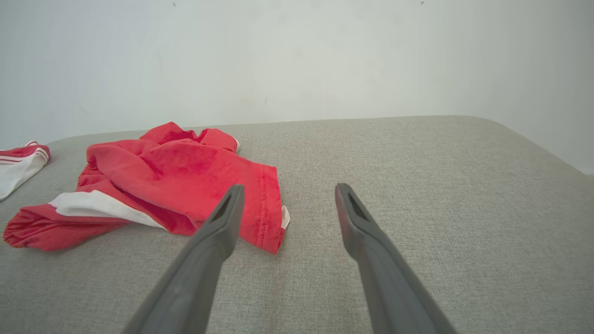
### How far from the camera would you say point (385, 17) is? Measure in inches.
20.1 in

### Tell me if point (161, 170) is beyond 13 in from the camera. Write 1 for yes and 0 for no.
0

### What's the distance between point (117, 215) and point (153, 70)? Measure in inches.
22.5 in

